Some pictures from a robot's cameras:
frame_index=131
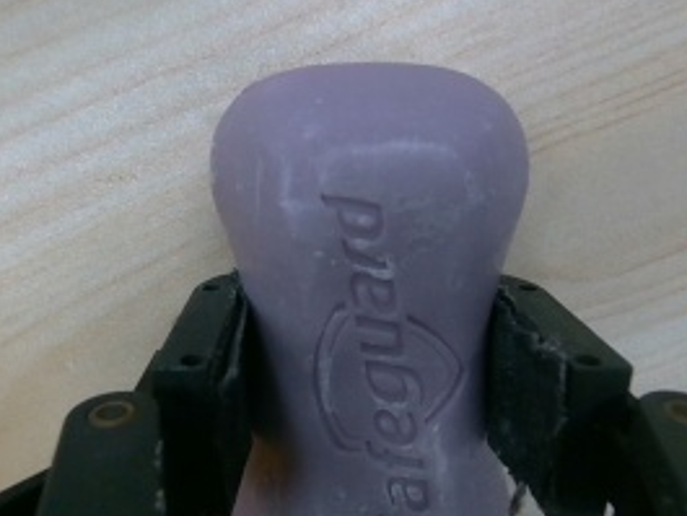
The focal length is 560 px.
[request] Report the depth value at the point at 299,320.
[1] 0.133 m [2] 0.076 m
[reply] 2
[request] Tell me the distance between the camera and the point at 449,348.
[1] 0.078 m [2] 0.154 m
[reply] 1
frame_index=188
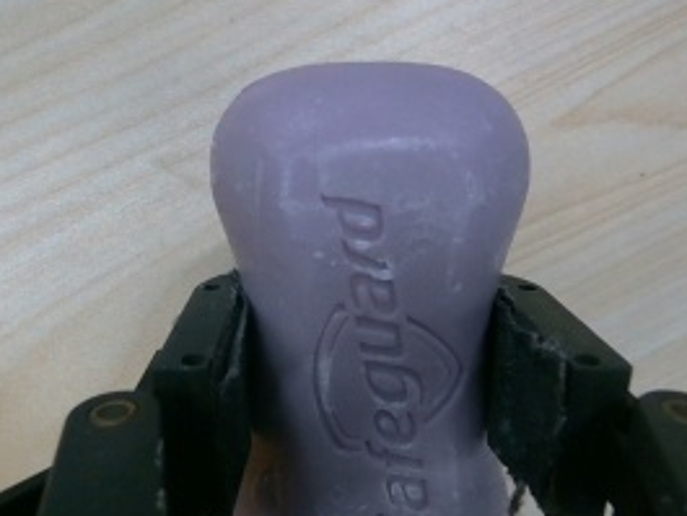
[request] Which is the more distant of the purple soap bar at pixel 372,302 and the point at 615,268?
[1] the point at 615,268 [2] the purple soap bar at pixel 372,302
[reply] 1
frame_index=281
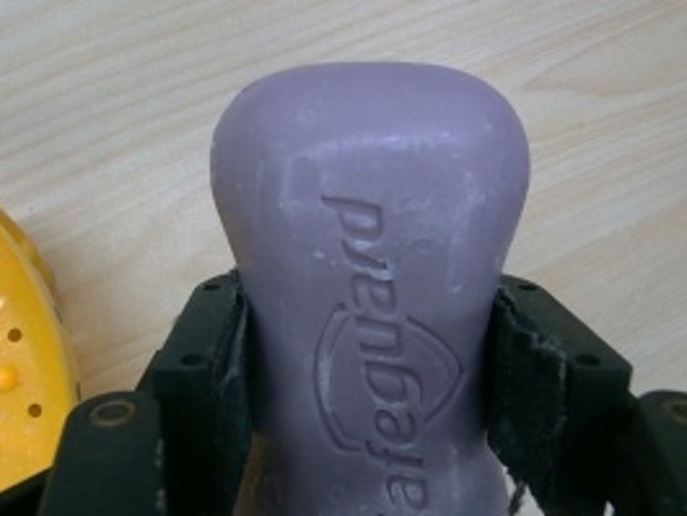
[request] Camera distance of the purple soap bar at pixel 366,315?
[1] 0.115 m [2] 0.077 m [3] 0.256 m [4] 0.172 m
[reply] 2
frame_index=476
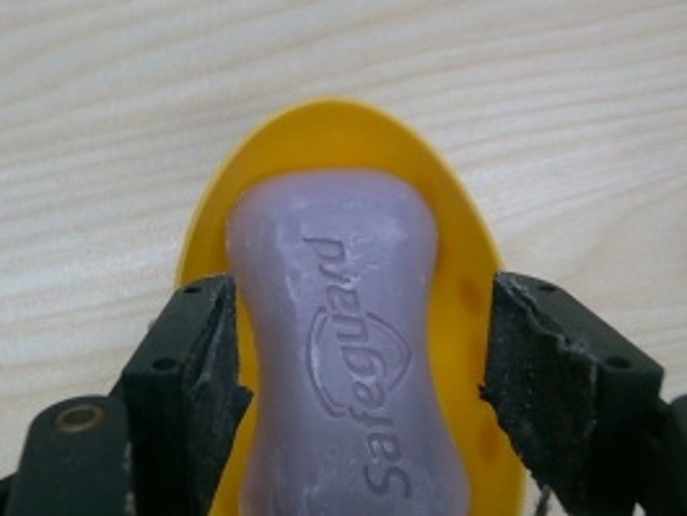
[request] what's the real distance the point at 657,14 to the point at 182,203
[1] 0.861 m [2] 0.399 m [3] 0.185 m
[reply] 3
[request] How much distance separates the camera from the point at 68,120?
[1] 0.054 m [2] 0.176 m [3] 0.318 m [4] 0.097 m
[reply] 2
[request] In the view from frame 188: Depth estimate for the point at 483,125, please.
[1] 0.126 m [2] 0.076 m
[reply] 2
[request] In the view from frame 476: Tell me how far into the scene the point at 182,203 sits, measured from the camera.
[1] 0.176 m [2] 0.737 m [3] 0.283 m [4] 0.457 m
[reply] 1
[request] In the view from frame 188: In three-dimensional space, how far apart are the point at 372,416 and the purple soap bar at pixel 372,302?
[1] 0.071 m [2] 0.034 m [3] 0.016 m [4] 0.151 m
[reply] 3
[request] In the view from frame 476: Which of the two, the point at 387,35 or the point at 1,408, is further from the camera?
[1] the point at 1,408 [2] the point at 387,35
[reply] 2
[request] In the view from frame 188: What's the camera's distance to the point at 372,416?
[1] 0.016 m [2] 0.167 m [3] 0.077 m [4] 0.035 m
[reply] 3
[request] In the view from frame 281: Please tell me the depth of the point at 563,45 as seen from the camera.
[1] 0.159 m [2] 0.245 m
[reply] 2
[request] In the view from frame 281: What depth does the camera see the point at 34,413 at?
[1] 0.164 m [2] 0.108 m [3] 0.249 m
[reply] 1
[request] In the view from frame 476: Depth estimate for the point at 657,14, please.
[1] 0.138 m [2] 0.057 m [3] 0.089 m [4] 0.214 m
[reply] 4
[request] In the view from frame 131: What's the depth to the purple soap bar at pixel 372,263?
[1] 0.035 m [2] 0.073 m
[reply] 2
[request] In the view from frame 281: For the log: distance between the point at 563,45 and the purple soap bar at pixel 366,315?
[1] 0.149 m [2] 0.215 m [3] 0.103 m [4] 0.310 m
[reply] 2
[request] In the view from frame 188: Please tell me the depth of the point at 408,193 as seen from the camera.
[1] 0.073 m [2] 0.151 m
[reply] 1
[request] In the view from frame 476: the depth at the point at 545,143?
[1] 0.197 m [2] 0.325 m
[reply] 1
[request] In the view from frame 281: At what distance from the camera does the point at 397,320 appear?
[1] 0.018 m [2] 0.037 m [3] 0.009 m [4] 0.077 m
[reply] 4
